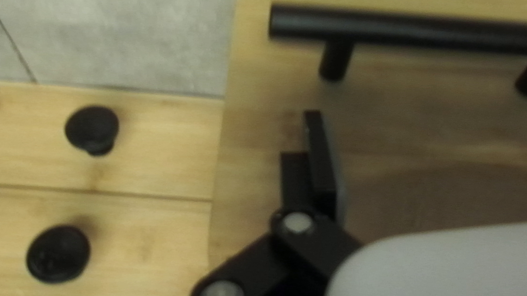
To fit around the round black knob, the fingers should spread 0.03 m.
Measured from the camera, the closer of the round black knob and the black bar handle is the black bar handle.
